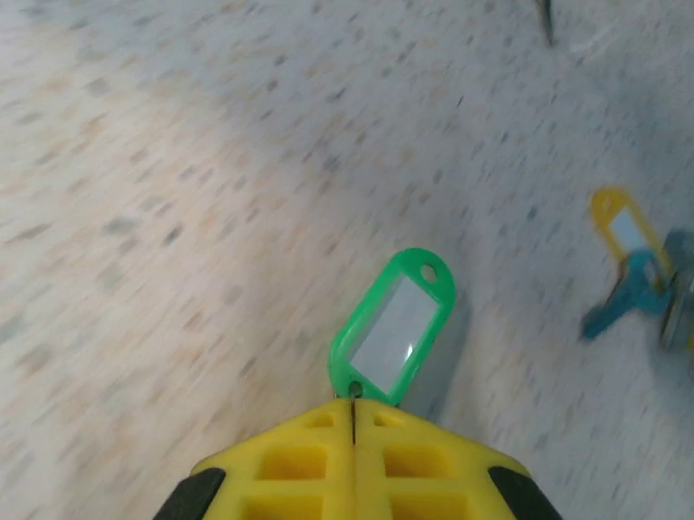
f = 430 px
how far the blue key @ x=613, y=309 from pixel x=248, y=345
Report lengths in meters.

About 0.128 meters, straight-line.

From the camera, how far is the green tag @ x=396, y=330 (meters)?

0.109 meters, roughly.

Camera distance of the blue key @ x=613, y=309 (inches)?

About 5.9 inches from the camera.

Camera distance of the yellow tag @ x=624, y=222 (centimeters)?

16.6 centimeters or so.

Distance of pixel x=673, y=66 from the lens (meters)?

Its depth is about 0.208 meters.

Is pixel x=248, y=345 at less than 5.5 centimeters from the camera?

No

